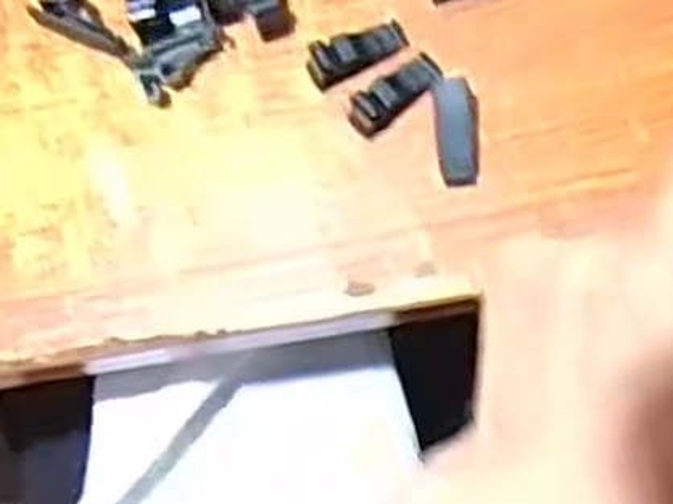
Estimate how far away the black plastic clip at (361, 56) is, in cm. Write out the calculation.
Endpoints: (308, 73), (400, 25)
Real span ~ 3.1 cm
Span in pixels = sqrt((400 - 308)**2 + (73 - 25)**2) = 104 px
Focal length ~ 1110 px
Depth = focal length * real span / span in pixels = 1110 * 3.1 / 104 = 33.1 cm
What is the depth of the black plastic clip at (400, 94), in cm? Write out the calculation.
Endpoints: (350, 123), (438, 65)
Real span ~ 3.1 cm
Span in pixels = sqrt((438 - 350)**2 + (123 - 65)**2) = 105 px
Depth = focal length * real span / span in pixels = 1110 * 3.1 / 105 = 32.8 cm
